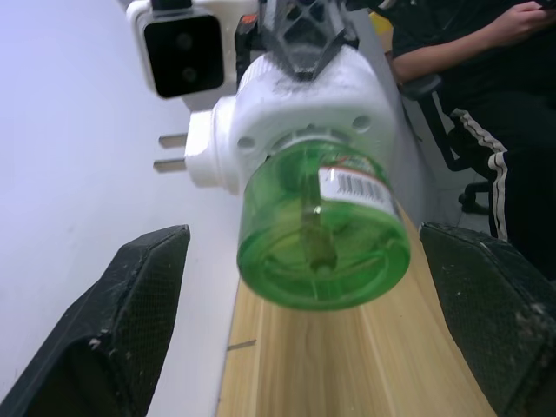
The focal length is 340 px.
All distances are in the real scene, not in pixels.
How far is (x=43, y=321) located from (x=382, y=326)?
0.313 metres

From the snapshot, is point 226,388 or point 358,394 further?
point 226,388

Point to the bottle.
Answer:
(321,235)

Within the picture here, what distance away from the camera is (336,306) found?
0.102 meters

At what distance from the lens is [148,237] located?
3.50 inches

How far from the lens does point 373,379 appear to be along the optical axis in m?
0.322

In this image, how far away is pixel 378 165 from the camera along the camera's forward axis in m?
0.097

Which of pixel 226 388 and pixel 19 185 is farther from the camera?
pixel 226 388

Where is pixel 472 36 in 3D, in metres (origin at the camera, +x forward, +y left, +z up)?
(0.929, -0.541, 0.461)

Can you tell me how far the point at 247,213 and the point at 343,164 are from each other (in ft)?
0.094

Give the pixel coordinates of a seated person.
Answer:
[486,86]

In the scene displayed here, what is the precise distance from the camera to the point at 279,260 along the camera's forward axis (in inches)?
3.59

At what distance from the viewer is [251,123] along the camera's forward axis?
10.6 cm

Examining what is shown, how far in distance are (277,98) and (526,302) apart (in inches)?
3.11

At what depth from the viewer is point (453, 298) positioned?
0.084 m

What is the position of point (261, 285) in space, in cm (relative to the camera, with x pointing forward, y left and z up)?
(9.7, 0.4, -2.2)

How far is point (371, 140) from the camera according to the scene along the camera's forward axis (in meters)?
0.112

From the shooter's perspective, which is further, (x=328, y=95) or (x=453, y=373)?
(x=453, y=373)

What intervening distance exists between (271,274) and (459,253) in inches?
1.86
